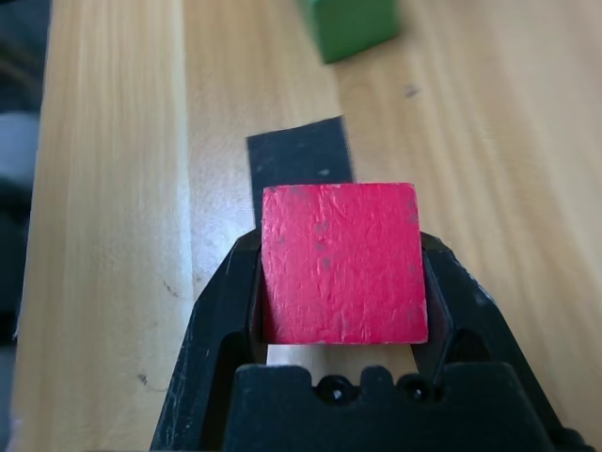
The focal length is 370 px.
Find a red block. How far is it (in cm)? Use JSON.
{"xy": [340, 263], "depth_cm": 10.0}
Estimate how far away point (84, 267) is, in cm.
17.7
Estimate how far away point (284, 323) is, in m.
0.097
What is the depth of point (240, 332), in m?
0.081
